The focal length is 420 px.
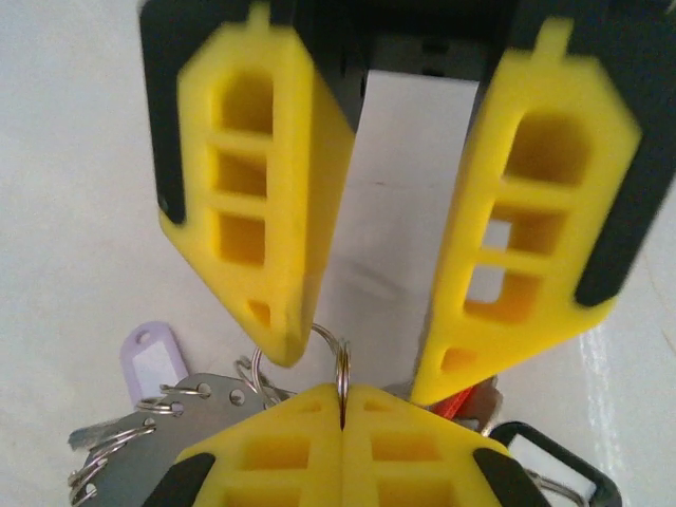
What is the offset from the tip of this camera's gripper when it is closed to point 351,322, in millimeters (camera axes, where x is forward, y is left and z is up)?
(70, -3, 7)

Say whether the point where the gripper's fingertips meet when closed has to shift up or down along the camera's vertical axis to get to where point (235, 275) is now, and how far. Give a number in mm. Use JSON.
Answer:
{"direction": "up", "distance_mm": 31}

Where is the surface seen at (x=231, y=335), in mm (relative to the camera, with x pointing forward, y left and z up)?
(167, 43, -33)

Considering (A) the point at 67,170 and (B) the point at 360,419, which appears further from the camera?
(A) the point at 67,170

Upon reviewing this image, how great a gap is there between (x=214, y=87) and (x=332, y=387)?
0.063 m

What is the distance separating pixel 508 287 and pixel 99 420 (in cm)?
16.0

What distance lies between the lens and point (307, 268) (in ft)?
0.257

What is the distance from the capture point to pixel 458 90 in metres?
0.211

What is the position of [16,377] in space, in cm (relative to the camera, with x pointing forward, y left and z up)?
(17.0, 13.3, -5.2)

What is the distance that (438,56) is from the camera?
9.6 centimetres

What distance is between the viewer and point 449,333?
0.227ft

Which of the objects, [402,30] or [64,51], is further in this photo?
[64,51]

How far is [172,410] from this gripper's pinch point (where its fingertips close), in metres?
0.050

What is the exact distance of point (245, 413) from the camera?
10.7 cm

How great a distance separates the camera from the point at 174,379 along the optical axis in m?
0.162

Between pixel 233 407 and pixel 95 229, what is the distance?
0.453 ft

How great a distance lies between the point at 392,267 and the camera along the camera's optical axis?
17.2cm

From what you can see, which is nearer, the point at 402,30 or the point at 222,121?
the point at 222,121

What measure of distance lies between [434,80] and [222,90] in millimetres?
177

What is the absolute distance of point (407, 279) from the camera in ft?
0.554

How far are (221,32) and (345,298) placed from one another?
120 millimetres

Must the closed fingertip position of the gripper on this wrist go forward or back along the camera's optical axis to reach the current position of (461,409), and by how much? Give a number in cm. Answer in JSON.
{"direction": "forward", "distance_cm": 4.3}

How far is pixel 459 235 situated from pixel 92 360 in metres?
0.167

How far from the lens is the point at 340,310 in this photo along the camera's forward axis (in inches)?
6.55

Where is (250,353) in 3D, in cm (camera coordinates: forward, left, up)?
(16.2, 3.4, -3.9)

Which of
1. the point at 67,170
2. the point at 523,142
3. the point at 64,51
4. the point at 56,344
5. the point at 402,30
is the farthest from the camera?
the point at 64,51

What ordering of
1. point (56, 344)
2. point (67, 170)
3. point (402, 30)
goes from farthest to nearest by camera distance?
point (67, 170) → point (56, 344) → point (402, 30)
